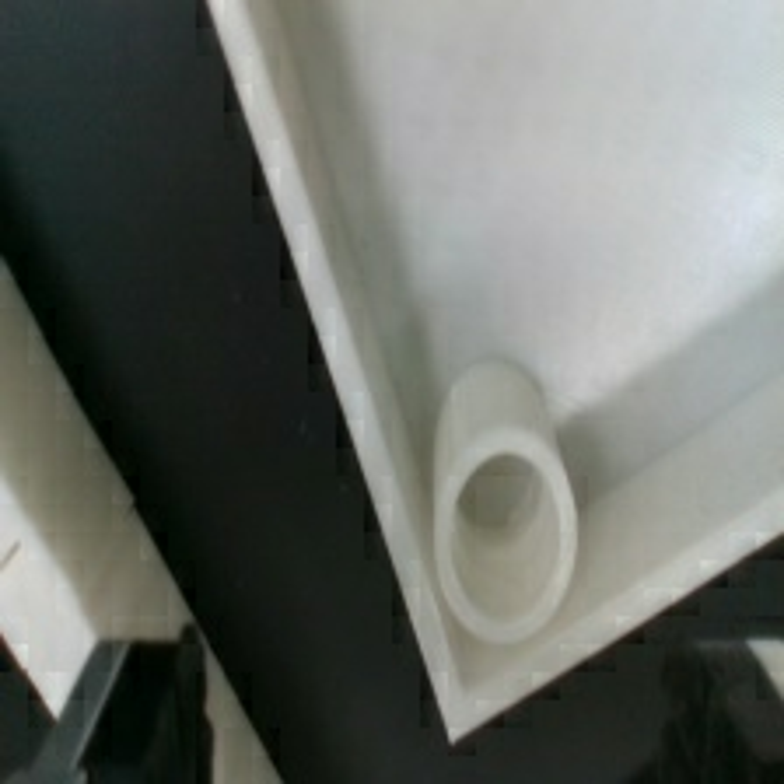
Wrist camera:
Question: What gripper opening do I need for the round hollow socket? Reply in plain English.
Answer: The round hollow socket: about 3.1 centimeters.

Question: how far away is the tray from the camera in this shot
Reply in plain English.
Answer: That's 13.7 centimeters.

